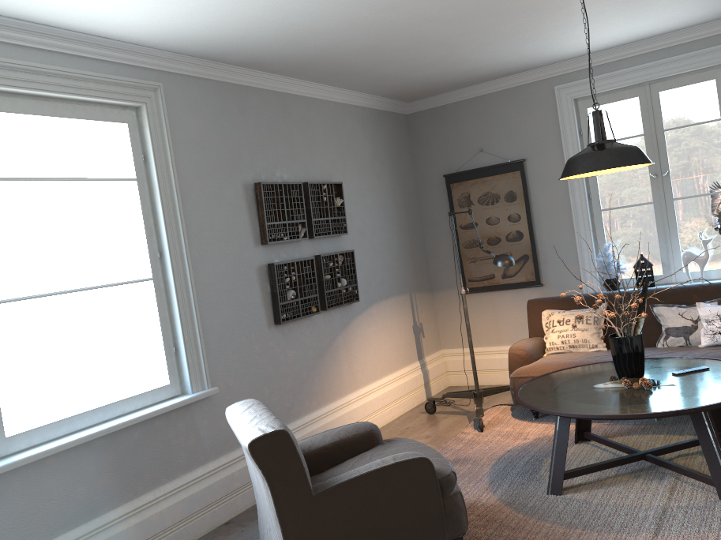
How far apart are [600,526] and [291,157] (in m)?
3.16

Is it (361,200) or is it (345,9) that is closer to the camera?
(345,9)

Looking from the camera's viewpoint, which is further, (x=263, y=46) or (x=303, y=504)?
(x=263, y=46)

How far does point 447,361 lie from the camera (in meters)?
6.74

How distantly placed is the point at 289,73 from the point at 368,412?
2.62m

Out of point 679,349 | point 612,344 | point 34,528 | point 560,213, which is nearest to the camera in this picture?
point 34,528

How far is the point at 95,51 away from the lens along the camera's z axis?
145 inches

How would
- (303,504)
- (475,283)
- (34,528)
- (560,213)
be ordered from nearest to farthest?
(303,504), (34,528), (560,213), (475,283)

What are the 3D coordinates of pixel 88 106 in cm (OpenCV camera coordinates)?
(-143, -86, 367)

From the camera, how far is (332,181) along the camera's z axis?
5.35 m

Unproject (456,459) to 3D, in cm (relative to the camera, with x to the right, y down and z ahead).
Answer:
(60, 120, 441)

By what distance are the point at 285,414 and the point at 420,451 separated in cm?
157

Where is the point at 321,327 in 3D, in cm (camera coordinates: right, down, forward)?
(-28, 42, 516)

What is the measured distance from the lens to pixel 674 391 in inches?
140

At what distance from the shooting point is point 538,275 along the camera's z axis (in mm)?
6198

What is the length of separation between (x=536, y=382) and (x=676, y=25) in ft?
9.80

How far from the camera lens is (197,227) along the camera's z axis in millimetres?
4192

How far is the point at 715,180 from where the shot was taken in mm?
5466

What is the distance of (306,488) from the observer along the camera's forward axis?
2.81 metres

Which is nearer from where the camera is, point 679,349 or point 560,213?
point 679,349

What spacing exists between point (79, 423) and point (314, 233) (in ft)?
7.31

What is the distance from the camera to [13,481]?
307 cm

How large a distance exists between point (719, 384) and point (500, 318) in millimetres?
2931
